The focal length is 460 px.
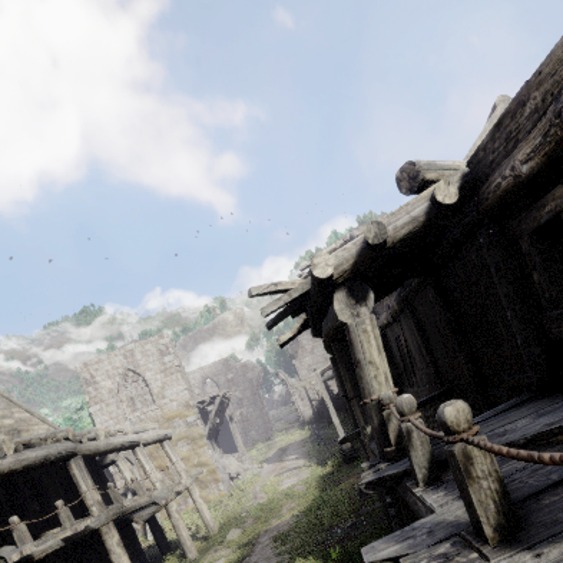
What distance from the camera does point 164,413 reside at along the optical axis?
28.9 m

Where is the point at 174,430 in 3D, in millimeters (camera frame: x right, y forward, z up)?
(-6809, 28603, -9617)

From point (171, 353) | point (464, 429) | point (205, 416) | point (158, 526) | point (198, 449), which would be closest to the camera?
point (464, 429)

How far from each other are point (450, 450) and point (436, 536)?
680 mm

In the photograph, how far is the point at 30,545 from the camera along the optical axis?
8.86m

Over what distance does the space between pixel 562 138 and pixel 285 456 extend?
32.3 metres

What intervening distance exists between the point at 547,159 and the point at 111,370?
97.2 ft

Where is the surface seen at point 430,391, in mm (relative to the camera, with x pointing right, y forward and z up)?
(3838, 11254, -2866)

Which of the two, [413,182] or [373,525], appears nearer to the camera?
[413,182]

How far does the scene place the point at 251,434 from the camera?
5119cm

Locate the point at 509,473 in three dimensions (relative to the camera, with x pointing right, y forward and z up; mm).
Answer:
(1662, 3066, -1401)

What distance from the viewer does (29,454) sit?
37.9ft

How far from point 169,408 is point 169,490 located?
12928 millimetres

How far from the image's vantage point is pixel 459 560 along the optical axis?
7.07 feet

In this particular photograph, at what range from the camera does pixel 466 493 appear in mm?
2304

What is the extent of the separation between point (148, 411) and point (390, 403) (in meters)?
26.4

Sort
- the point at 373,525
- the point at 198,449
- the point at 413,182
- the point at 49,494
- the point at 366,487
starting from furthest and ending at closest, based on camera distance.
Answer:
1. the point at 198,449
2. the point at 49,494
3. the point at 373,525
4. the point at 413,182
5. the point at 366,487

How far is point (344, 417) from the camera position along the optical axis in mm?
40755

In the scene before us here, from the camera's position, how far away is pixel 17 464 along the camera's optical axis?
11052 millimetres

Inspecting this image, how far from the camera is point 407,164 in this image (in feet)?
21.1

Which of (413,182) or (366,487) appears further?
(413,182)

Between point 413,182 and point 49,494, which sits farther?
point 49,494

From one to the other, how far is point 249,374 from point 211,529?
3565 cm
